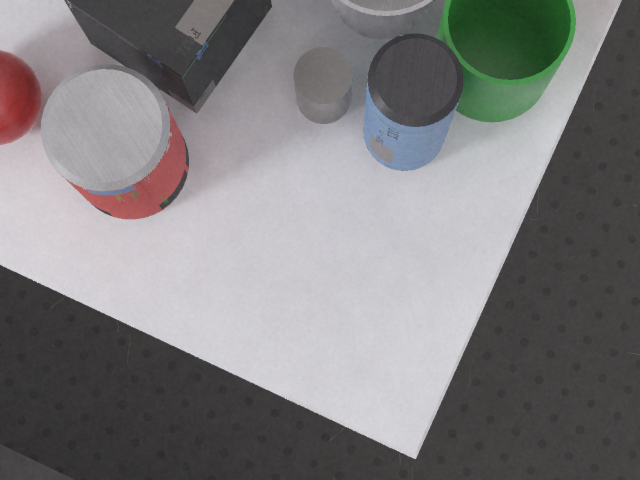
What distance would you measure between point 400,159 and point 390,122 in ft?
0.278

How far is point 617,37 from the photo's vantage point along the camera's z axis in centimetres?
163.1

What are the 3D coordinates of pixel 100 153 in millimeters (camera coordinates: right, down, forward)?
(-124, -49, 769)

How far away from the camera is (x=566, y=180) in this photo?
5.272 feet

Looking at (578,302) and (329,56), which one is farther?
(578,302)

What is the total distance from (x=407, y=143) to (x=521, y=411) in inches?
32.94

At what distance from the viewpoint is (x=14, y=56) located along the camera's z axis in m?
0.851

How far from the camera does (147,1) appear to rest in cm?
80.1

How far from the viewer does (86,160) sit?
2.521 feet

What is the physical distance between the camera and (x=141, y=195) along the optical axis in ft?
2.642

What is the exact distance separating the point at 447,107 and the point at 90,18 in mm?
221

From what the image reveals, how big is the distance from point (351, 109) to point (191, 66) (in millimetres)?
129

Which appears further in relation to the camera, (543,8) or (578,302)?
(578,302)

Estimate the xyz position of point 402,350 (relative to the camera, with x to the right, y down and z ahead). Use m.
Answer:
(0.052, 0.070, 0.861)

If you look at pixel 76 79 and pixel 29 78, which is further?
pixel 29 78

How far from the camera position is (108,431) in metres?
1.571

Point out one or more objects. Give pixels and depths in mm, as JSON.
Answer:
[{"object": "can", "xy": [115, 141], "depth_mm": 770}]

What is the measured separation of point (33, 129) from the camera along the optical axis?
884 mm
